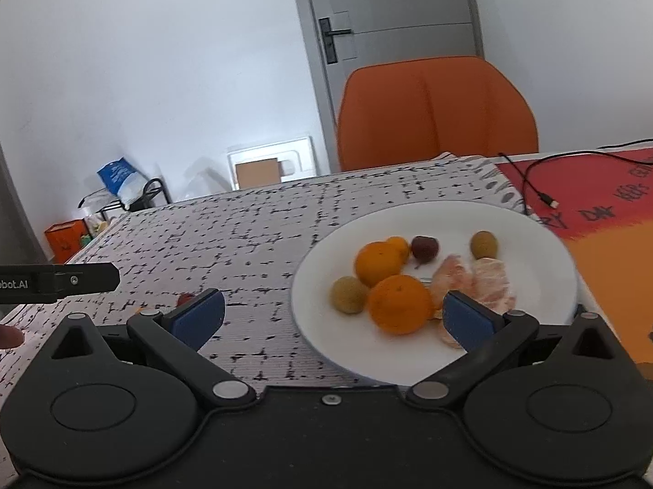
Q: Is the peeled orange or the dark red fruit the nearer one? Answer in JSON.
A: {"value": "peeled orange"}
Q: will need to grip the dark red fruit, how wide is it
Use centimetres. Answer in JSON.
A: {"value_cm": 2.5}
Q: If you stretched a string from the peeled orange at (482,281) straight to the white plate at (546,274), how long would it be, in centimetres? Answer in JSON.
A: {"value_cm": 5.0}
